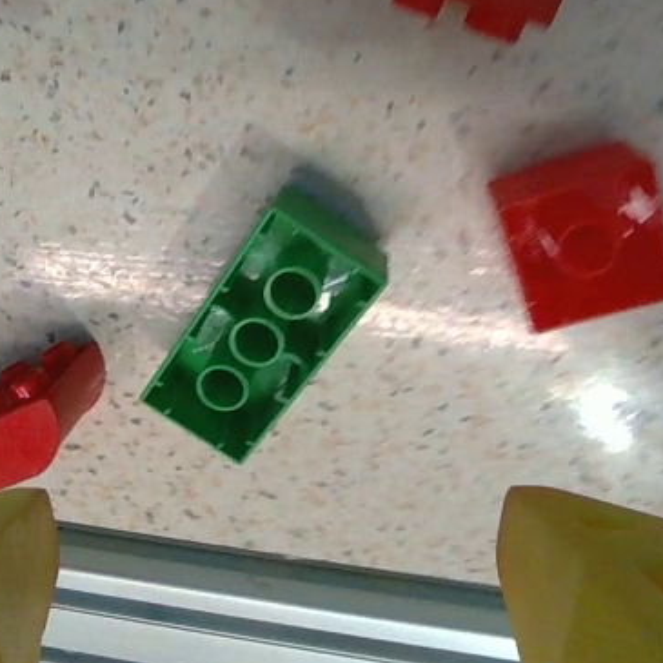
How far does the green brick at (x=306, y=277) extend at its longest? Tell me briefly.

Around 2.6 inches, longest side.

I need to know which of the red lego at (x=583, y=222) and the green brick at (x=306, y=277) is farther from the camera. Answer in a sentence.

That's the green brick.

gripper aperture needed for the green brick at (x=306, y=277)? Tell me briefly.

roughly 1.2 inches

